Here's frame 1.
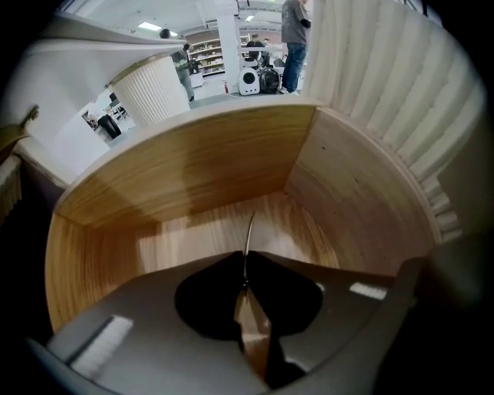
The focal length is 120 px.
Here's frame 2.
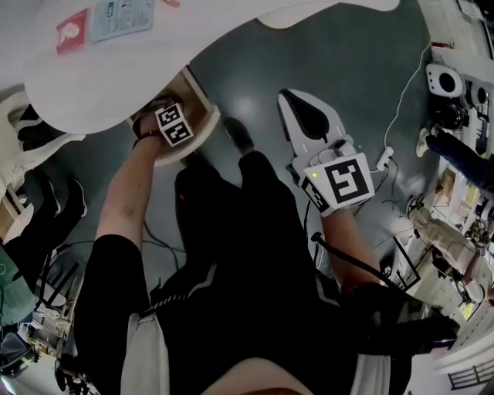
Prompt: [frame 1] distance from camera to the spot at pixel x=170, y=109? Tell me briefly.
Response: Maybe 375 mm.

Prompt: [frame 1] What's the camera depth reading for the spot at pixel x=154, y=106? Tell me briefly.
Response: 320 mm from the camera.

